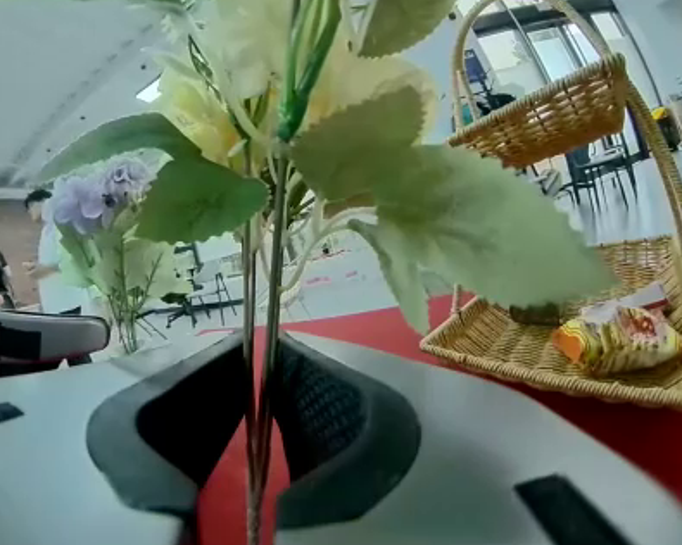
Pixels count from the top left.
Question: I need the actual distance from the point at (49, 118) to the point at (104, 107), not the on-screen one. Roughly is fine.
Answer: 0.7 m

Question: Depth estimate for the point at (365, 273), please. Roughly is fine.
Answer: 3.2 m

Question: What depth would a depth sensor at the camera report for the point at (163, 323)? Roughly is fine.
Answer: 3.0 m

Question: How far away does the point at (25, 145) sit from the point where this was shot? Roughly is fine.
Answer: 1.4 m

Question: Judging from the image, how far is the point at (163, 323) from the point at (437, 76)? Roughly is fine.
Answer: 4.8 m

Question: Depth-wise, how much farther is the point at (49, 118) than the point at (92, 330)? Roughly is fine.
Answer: 1.2 m

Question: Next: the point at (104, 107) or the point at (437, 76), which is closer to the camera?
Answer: the point at (104, 107)

